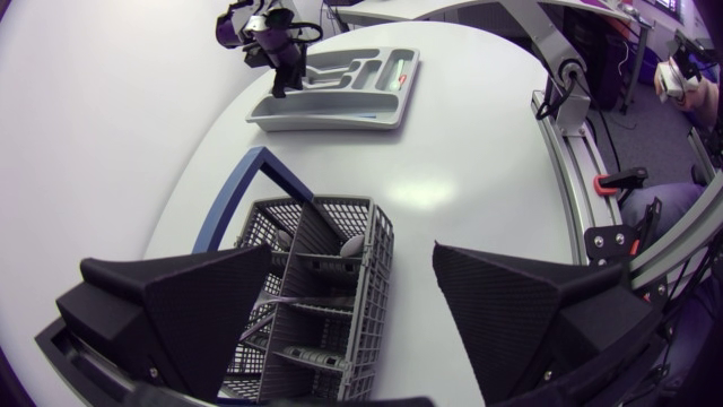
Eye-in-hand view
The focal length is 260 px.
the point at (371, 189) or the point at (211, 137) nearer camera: point at (371, 189)
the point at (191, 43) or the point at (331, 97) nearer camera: point at (331, 97)
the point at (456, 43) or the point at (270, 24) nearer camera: point at (270, 24)
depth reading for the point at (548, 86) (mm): 302
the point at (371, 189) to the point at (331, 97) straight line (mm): 240
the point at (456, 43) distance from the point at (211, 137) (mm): 761
